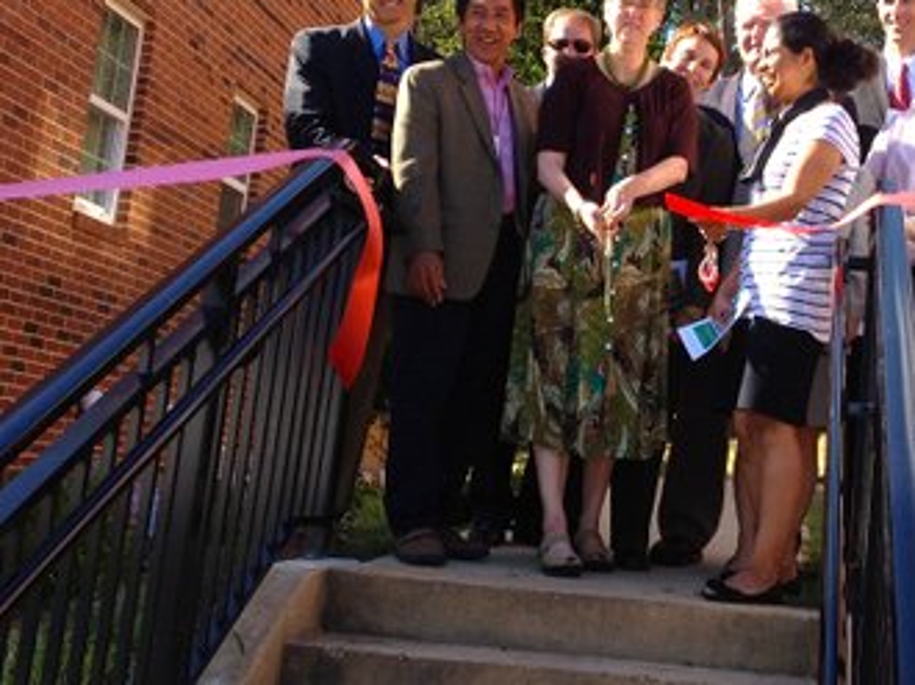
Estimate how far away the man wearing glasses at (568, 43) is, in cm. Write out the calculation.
Edges: (551, 11), (542, 95)
Physical size ≈ 25.7 cm
Apparent size = sqrt((551 - 542)^2 + (95 - 11)^2) = 84 px
Focal length ≈ 1580 px
Depth = focal length * physical size / apparent size = 1580 * 25.7 / 84 = 483.4 cm
